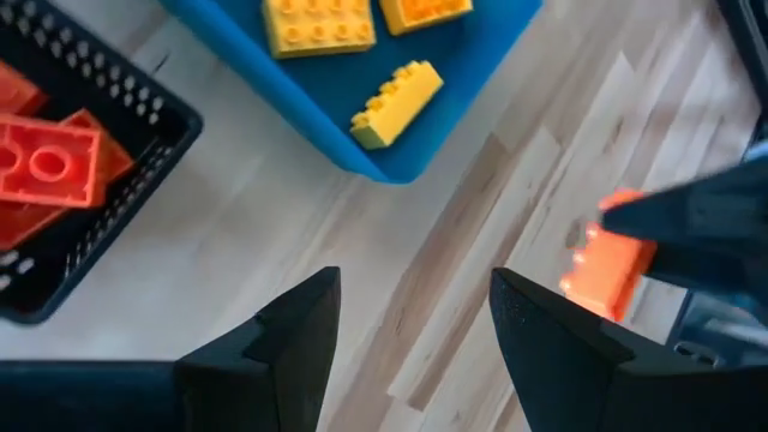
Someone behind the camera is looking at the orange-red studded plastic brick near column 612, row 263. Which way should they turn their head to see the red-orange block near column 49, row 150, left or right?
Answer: left
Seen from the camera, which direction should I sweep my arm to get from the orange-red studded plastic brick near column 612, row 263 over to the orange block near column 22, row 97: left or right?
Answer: left
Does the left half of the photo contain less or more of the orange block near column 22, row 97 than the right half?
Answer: more
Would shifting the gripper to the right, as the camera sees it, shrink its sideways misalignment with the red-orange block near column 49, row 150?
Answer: no
